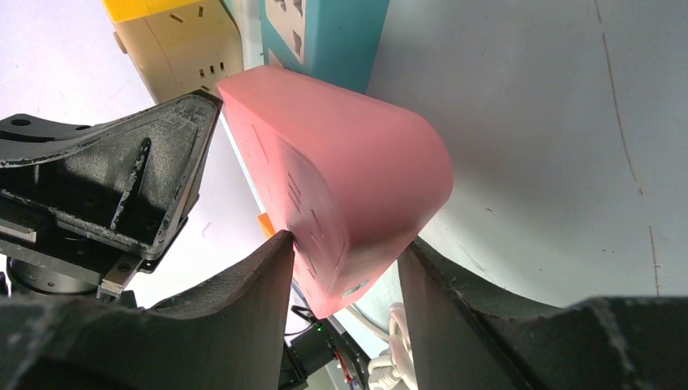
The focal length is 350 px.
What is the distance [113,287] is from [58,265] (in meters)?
0.029

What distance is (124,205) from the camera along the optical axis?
0.554ft

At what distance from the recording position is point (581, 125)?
88 mm

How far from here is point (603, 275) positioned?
0.331 ft

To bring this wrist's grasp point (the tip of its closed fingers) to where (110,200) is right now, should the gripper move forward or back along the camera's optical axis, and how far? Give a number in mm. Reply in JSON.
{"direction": "forward", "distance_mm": 27}

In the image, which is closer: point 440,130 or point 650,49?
point 650,49

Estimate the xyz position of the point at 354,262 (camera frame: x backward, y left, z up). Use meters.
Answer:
(-0.093, -0.002, -0.017)

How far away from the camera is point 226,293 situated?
0.079 m

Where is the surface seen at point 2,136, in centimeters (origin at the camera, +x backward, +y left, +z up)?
(-17.2, 17.1, 3.0)

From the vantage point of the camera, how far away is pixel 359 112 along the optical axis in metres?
0.097

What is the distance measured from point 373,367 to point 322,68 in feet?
0.810

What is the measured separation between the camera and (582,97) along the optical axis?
8.5 cm

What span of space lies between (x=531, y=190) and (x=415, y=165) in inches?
1.91

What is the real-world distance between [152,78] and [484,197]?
0.585 feet

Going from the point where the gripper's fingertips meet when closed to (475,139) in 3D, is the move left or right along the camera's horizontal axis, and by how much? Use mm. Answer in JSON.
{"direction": "right", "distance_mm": 45}

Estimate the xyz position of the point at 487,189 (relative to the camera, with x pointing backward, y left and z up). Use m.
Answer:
(-0.127, -0.051, 0.002)

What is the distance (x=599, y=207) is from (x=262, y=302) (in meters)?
0.093

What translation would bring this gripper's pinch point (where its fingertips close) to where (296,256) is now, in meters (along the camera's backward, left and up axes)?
(-0.001, 0.021, -0.009)

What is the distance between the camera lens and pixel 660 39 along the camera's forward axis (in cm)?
6.8

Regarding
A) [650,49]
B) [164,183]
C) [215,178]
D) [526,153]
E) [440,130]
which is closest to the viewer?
[650,49]

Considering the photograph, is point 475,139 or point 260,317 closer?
point 260,317

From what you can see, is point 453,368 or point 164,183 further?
point 164,183

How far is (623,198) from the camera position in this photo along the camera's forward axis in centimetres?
8.6

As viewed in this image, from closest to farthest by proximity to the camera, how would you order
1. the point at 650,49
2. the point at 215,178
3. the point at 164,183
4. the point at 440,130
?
the point at 650,49, the point at 440,130, the point at 164,183, the point at 215,178

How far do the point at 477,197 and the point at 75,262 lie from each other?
0.614ft

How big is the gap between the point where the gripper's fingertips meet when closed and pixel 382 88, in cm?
6.8

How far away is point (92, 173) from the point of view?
0.555 ft
